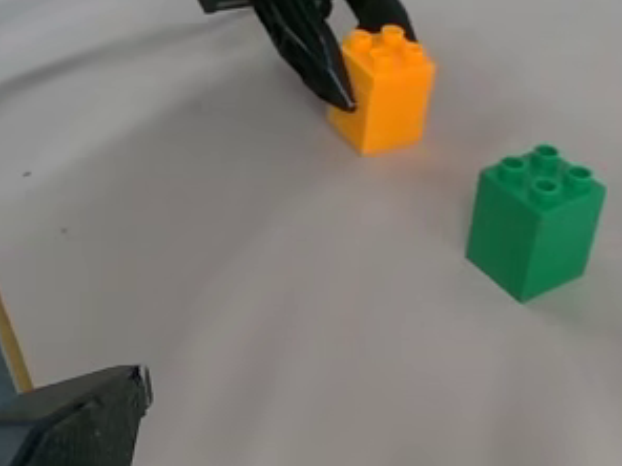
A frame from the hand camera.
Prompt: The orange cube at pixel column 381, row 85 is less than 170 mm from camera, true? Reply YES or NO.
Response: NO.

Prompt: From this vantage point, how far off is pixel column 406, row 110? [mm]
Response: 356 mm.

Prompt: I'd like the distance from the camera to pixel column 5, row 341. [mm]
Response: 266 mm.

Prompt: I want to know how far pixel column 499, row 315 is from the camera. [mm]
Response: 280 mm.

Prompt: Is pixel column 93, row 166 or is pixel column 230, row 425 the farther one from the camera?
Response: Pixel column 93, row 166.

